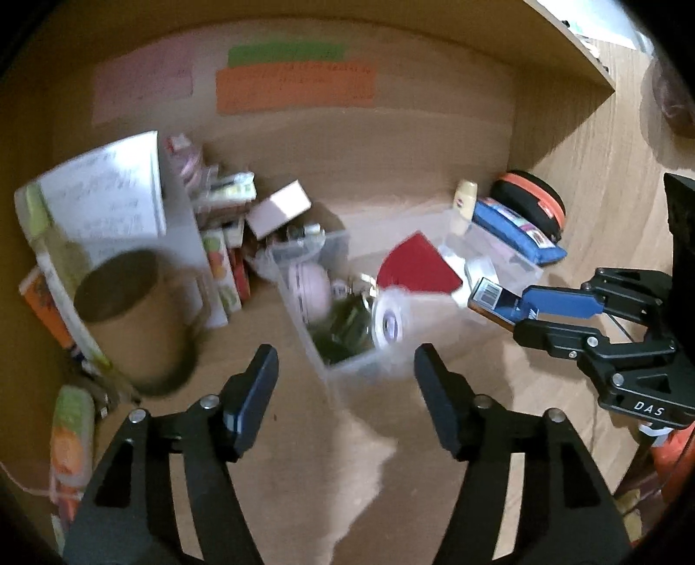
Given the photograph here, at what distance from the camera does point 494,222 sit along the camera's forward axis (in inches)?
15.48

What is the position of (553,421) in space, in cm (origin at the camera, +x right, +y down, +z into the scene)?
(6.5, 4.3, 5.7)

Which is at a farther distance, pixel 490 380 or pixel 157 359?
pixel 490 380

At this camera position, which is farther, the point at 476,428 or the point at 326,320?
the point at 326,320

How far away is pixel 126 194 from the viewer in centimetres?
12.8

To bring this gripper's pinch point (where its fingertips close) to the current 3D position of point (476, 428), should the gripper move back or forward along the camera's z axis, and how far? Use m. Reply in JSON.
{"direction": "back", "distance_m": 0.063}

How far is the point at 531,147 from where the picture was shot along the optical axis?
0.372 m

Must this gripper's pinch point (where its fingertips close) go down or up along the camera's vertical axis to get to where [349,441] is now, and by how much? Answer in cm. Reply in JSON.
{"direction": "down", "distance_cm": 8.8}

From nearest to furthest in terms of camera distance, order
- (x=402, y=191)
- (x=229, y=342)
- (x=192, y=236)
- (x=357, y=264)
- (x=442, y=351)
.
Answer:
1. (x=192, y=236)
2. (x=442, y=351)
3. (x=229, y=342)
4. (x=357, y=264)
5. (x=402, y=191)

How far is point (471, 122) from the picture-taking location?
0.367 m

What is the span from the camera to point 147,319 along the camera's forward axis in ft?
0.533

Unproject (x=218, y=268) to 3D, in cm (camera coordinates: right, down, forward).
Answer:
(-12.9, -1.7, 24.9)

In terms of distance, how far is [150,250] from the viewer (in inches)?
7.59

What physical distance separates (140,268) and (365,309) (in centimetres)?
20.7

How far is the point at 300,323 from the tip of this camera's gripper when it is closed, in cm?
6.5

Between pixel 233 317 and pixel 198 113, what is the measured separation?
25.1 cm

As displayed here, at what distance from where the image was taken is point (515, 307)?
0.145 metres

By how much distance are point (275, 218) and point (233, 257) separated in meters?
0.064

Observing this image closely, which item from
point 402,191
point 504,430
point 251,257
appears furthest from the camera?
point 402,191

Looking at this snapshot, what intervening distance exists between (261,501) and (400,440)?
119mm

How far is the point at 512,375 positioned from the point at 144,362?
344mm

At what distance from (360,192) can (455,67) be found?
0.893 ft

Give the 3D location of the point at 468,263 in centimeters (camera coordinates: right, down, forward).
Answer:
(12.9, -2.3, 26.5)

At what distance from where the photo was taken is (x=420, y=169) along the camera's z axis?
39.6cm

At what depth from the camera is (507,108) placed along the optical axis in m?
0.364

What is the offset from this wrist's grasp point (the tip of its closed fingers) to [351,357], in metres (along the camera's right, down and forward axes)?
(0.004, 0.025, 0.090)
